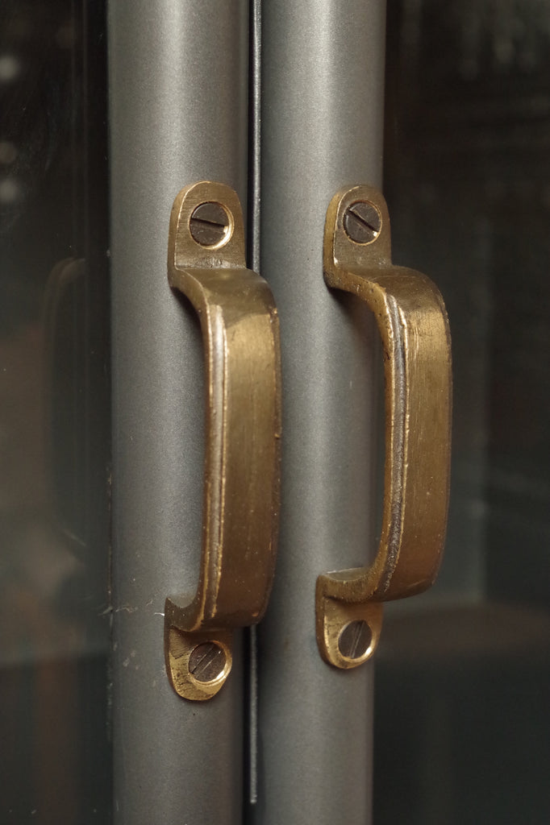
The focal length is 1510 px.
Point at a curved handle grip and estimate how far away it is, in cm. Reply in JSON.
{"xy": [227, 437], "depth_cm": 30.3}
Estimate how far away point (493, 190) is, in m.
0.379
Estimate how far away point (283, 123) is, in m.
0.339
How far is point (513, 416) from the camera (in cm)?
38.5
